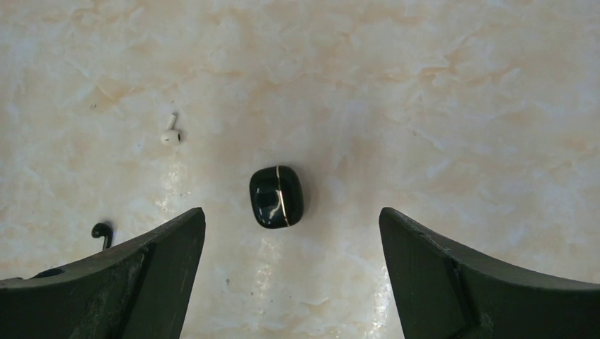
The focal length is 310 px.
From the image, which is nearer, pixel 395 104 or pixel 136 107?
pixel 395 104

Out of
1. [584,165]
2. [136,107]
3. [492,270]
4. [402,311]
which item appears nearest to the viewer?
[492,270]

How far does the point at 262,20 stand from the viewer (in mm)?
284

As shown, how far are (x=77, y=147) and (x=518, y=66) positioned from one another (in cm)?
42.0

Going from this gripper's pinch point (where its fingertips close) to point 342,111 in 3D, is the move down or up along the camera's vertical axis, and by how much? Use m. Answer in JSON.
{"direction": "up", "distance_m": 0.074}

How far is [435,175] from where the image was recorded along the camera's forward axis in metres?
0.261

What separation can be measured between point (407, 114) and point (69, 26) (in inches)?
13.83

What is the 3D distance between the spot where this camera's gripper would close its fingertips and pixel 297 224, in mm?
132

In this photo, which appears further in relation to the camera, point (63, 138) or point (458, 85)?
point (63, 138)

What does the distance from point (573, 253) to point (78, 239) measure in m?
0.454

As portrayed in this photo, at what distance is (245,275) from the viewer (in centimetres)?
28.5

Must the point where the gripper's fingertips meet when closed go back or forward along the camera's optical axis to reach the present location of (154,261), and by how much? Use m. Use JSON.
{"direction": "back", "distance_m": 0.055}

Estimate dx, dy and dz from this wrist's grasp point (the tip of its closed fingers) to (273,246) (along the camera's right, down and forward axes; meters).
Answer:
(-0.021, 0.048, 0.132)

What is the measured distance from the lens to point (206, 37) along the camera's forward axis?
292mm

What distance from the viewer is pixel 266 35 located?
28.3 cm

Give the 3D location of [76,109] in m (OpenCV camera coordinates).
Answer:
(-0.231, -0.064, 0.312)

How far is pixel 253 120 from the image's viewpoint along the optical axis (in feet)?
0.934

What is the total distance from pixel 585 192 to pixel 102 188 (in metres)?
0.435

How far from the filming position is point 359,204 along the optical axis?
10.65 inches

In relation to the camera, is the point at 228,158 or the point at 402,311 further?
the point at 228,158

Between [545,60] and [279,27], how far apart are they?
0.228 m

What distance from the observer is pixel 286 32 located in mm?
280

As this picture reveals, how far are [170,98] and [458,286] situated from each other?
0.962 ft

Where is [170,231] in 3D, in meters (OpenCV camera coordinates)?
(-0.046, 0.021, 0.107)

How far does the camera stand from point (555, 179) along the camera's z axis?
24.8 centimetres

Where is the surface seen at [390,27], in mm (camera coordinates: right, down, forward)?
(79, -127, 267)

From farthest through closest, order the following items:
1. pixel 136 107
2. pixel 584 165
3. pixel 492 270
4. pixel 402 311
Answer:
pixel 136 107, pixel 584 165, pixel 402 311, pixel 492 270
